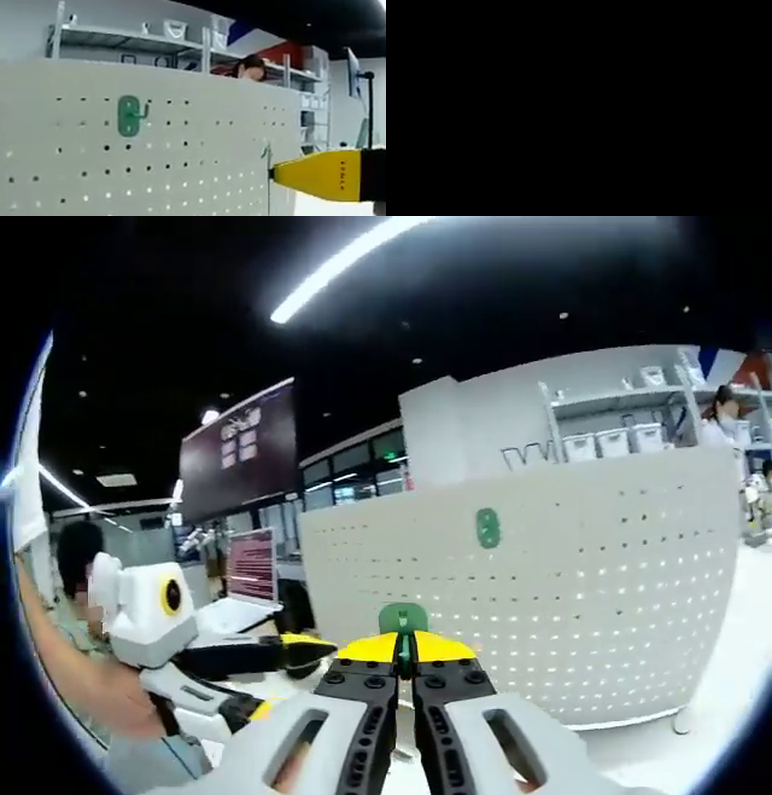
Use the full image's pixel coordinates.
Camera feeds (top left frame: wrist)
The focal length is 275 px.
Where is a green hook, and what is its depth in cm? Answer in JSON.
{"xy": [130, 115], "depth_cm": 29.0}
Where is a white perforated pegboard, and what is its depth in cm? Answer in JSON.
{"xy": [14, 206], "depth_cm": 21.9}
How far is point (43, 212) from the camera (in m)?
0.238
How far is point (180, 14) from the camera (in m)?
3.255
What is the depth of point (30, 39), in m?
2.191
